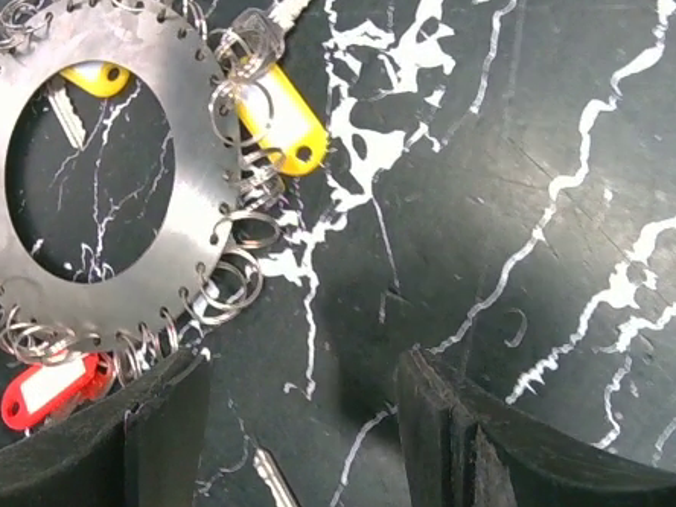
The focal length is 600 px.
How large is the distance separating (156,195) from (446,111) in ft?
0.368

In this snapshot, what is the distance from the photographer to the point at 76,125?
239mm

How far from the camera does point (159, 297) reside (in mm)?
217

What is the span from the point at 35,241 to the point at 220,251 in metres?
0.094

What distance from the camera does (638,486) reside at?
6.1 centimetres

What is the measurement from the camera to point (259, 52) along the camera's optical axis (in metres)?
0.214

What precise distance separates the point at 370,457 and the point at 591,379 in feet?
0.247

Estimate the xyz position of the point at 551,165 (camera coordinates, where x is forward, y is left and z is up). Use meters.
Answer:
(0.187, -0.065, 0.027)

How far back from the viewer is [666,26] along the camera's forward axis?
17.8 cm

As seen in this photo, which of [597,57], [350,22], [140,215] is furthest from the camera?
[140,215]

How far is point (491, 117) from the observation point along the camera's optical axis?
0.631 ft

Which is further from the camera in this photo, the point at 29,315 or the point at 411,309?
the point at 29,315

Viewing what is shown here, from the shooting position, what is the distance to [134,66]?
224 millimetres

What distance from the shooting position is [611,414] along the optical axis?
18.0 cm

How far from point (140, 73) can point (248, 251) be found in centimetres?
7.9

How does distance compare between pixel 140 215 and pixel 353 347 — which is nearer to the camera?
pixel 353 347

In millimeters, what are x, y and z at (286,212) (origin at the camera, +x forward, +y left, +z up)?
(212, 18, 14)

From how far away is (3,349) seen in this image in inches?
9.81

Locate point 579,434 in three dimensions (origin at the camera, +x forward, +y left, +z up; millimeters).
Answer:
(182, -74, -55)

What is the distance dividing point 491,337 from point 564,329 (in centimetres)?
2.2

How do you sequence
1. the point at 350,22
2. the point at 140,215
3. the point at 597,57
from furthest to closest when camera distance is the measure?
the point at 140,215 → the point at 350,22 → the point at 597,57
